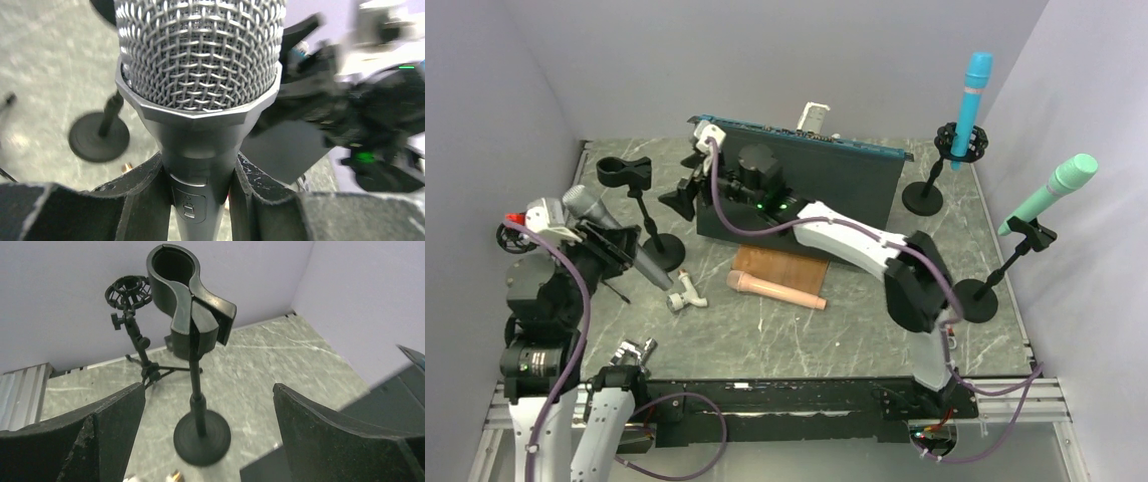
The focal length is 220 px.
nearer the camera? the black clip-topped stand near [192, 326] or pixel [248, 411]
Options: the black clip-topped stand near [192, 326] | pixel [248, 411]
the black clip-topped stand near [192, 326]
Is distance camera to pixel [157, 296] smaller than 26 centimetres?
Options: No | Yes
Yes
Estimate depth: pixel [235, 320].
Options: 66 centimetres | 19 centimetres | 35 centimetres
66 centimetres
